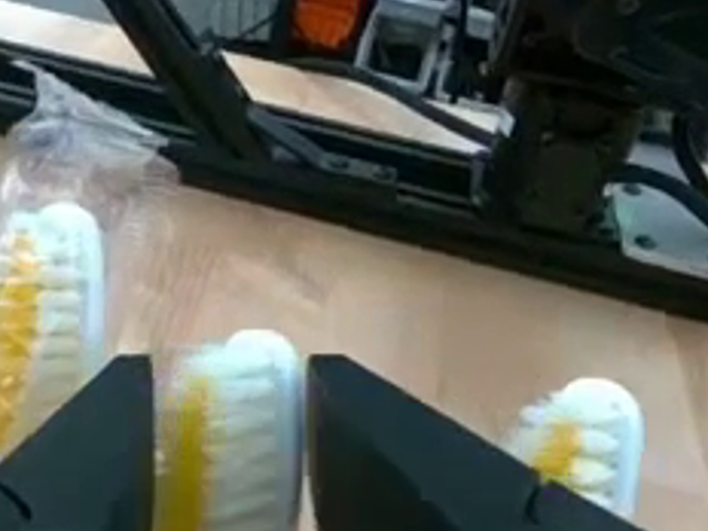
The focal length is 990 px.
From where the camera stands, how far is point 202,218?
0.433m

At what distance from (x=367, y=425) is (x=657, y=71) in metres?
0.176

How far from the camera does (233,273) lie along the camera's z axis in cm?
40.4

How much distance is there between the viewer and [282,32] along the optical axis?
2.445m

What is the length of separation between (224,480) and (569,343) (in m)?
0.323

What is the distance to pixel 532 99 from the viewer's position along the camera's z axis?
43.1cm

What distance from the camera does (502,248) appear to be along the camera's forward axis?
45.2 centimetres

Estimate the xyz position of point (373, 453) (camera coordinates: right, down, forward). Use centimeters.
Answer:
(0.1, 1.6, 8.5)

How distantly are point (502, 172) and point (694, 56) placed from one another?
220 mm

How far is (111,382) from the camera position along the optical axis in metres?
0.092

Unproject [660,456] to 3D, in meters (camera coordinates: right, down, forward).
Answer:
(0.101, 0.065, 0.371)

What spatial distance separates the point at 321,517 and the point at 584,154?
35.5 cm

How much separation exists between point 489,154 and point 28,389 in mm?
394

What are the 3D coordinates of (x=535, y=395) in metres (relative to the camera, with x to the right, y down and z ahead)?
(0.063, 0.047, 0.383)

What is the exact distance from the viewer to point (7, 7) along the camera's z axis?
1.926 feet

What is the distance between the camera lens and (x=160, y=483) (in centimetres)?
10.5

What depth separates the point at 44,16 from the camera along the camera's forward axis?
0.584 metres

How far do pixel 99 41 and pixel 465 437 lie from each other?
518 millimetres
